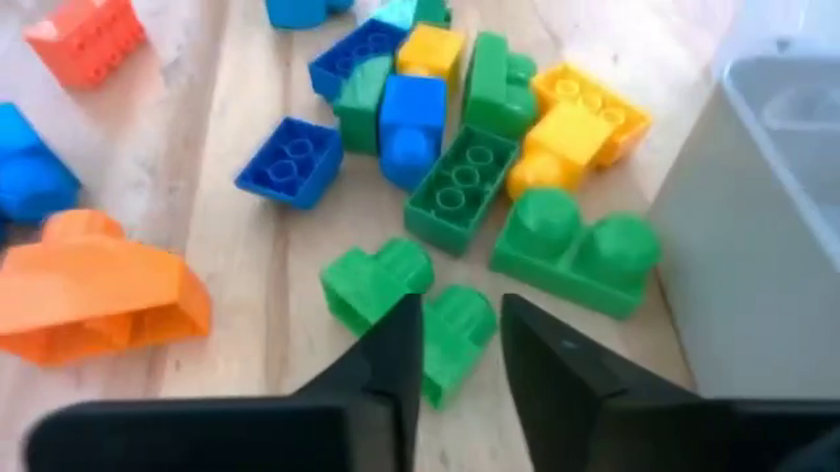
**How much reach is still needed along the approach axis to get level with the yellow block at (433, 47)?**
The approach depth from the fingertips to the yellow block at (433, 47) is about 17 cm.

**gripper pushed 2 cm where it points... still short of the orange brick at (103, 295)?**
Yes

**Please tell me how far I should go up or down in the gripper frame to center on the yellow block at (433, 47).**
The up/down move of the end effector in its own frame that lines it up with the yellow block at (433, 47) is 7 cm up.

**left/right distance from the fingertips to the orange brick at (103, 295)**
Centering the tool tip on the orange brick at (103, 295) calls for a sideways translation of 12 cm to the left.

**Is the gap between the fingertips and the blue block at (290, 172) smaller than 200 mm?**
Yes

